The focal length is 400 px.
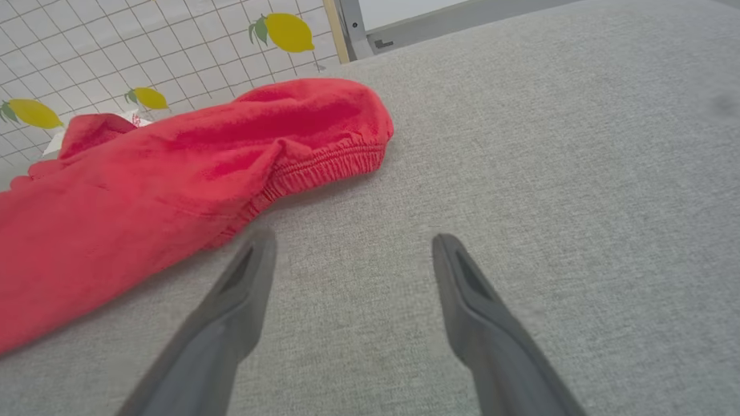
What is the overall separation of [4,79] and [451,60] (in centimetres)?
93.5

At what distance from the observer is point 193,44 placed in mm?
759

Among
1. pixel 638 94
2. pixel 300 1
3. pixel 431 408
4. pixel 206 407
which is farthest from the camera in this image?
pixel 300 1

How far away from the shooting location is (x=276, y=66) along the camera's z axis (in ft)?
2.700

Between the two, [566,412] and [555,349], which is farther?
[555,349]

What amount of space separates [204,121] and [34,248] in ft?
0.392

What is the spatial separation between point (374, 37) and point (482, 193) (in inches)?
35.55

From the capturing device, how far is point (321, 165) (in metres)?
0.211

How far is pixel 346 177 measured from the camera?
0.757 ft

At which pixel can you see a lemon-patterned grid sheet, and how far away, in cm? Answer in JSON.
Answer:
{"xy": [67, 14], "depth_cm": 67.7}

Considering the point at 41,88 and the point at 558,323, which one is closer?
the point at 558,323

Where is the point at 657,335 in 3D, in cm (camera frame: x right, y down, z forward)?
(10.7, 4.7, 15.3)

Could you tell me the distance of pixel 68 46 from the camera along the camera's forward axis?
2.356 feet

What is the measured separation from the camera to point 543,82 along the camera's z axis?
263mm

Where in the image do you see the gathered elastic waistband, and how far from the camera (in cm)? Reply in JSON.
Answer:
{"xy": [324, 167], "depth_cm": 21.2}

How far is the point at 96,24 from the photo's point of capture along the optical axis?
698mm

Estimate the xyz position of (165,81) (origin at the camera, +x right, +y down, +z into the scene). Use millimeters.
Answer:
(-432, -269, 803)

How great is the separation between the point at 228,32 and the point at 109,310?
2.290 ft

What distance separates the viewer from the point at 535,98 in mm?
254
